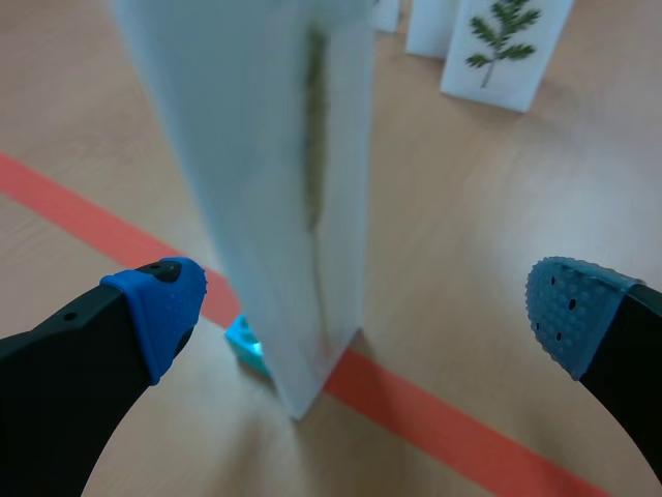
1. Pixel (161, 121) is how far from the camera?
Roughly 25.2 centimetres from the viewpoint.
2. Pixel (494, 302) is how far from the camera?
Roughly 17.5 centimetres from the viewpoint.
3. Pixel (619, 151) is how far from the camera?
Roughly 23.3 centimetres from the viewpoint.
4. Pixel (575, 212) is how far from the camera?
Roughly 20.6 centimetres from the viewpoint.
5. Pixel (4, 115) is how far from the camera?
Roughly 25.7 centimetres from the viewpoint.
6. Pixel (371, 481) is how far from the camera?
Roughly 13.6 centimetres from the viewpoint.
